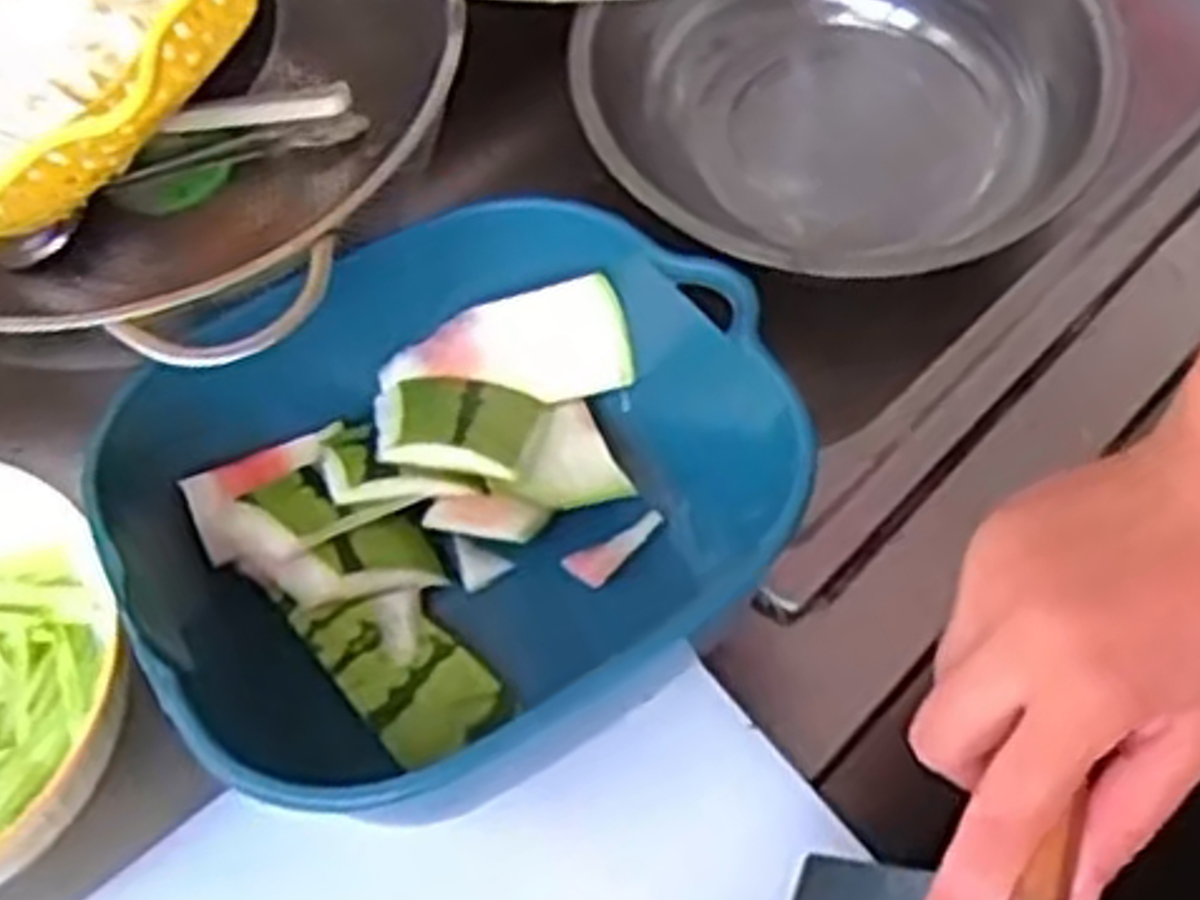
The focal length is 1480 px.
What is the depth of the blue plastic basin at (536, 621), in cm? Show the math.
Edge pixels: (134, 658), (757, 301)
Real span: about 24.8 cm
Span in pixels = sqrt((757 - 134)^2 + (658 - 301)^2) = 718 px
Distance from the camera = focal length * real span / span in pixels = 1480 * 24.8 / 718 = 51.1 cm
